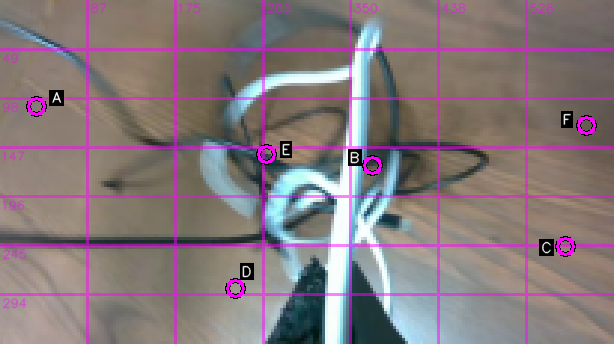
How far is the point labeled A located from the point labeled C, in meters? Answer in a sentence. A string stretched from the point labeled A to the point labeled C would measure 0.803 meters.
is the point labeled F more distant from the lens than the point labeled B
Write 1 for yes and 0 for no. 0
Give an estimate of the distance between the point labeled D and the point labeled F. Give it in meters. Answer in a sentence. A straight line from the point labeled D to the point labeled F would be 0.340 meters long.
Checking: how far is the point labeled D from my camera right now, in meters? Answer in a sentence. The range from the camera to the point labeled D is 0.368 meters.
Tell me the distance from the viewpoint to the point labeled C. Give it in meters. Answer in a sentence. The camera is separated from the point labeled C by 0.243 meters.
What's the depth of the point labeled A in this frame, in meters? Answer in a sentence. The range from the camera to the point labeled A is 0.652 meters.
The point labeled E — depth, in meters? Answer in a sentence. Looking through the camera, the point labeled E is about 0.384 meters away.
